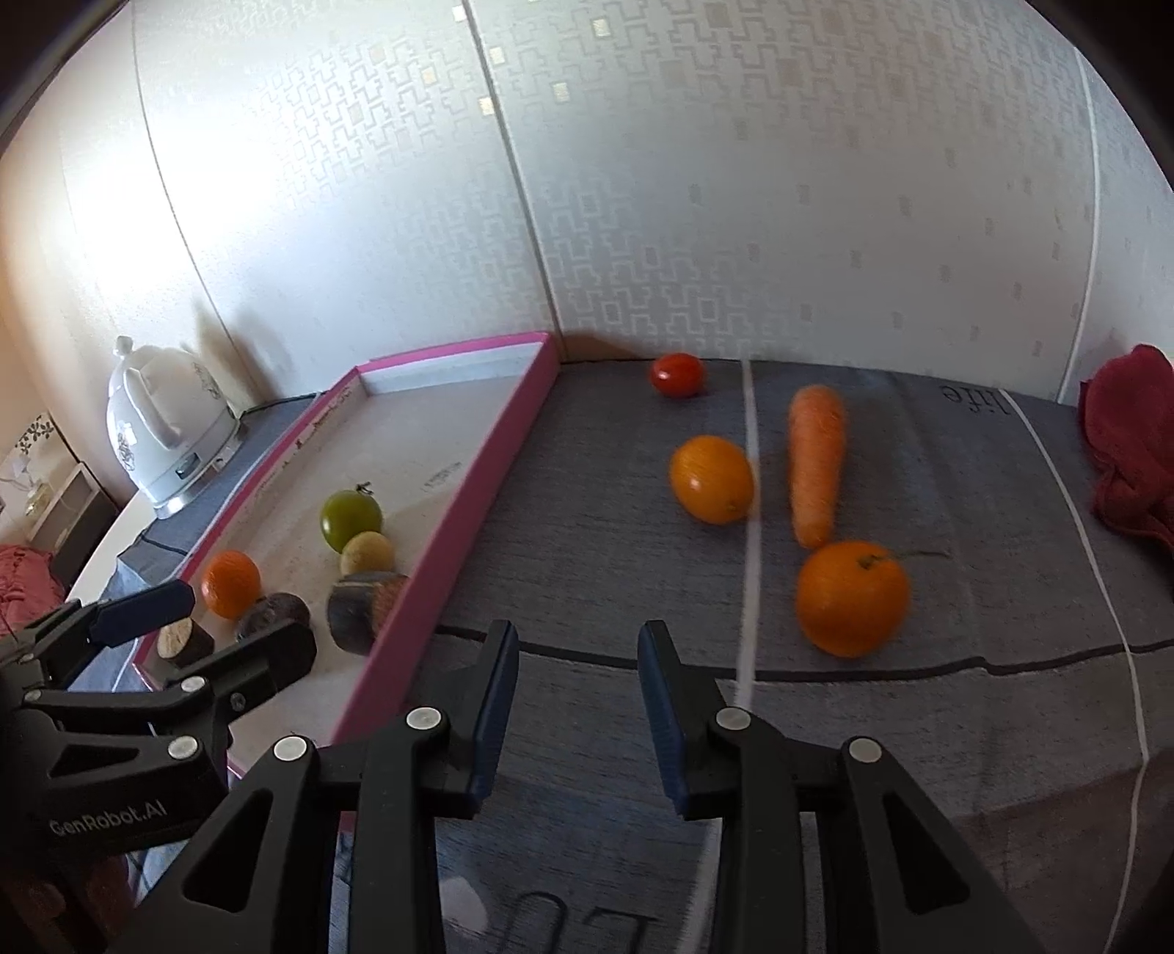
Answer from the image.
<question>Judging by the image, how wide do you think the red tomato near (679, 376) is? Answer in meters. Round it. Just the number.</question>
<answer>0.03</answer>
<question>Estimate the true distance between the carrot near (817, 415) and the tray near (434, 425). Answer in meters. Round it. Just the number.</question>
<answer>0.23</answer>
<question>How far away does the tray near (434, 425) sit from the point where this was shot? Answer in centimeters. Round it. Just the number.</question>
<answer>29</answer>
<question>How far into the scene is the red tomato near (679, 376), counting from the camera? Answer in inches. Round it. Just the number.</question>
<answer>9</answer>
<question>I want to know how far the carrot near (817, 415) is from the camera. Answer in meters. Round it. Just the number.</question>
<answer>0.18</answer>
